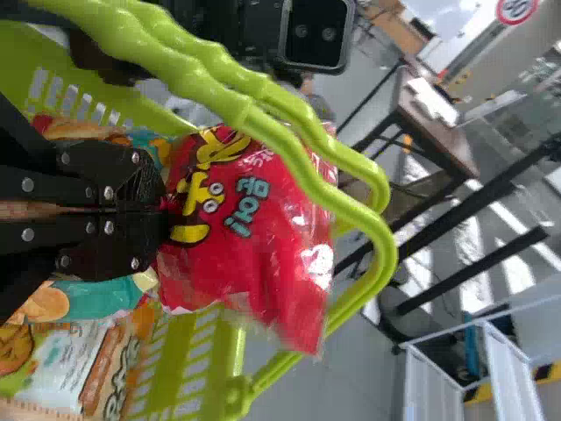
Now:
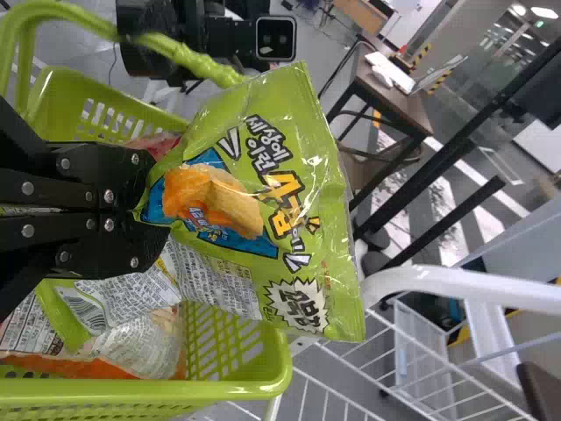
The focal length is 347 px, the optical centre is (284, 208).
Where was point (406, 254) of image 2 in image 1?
[426, 296]
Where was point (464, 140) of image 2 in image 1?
[505, 183]
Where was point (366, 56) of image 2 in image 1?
[409, 82]
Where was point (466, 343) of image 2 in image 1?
[485, 404]
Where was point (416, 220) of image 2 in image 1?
[441, 258]
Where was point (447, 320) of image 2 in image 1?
[464, 373]
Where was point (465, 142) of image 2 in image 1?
[507, 185]
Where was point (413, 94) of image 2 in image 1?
[456, 128]
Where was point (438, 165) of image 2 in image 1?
[473, 205]
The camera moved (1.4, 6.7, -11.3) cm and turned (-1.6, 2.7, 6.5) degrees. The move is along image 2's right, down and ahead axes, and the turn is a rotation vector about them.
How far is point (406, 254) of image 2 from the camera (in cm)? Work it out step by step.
In image 1: (426, 296)
Lens distortion: small
Corrected for the turn = (426, 296) rotated by (1.6, -2.7, -6.5) degrees = (415, 269)
Parallax in y = 269 - 254 = 15 px
Pixels from centre = 269 - 208 = 61 px
Depth = (focal length * move down - pixels from centre * move ahead) / parallax = (347 * 6.7 - 61 * (-11.3)) / 15 = (2324.9 - (-689.3)) / 15 = 3014.2 / 15 = 200.9 cm
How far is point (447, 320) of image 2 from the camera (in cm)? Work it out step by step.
In image 1: (464, 373)
Lens distortion: small
Corrected for the turn = (464, 373) rotated by (1.6, -2.7, -6.5) degrees = (458, 338)
Parallax in y = 338 - 320 = 18 px
Pixels from centre = 338 - 208 = 130 px
Depth = (focal length * move down - pixels from centre * move ahead) / parallax = (347 * 6.7 - 130 * (-11.3)) / 18 = (2324.9 - (-1469)) / 18 = 3793.9 / 18 = 210.8 cm
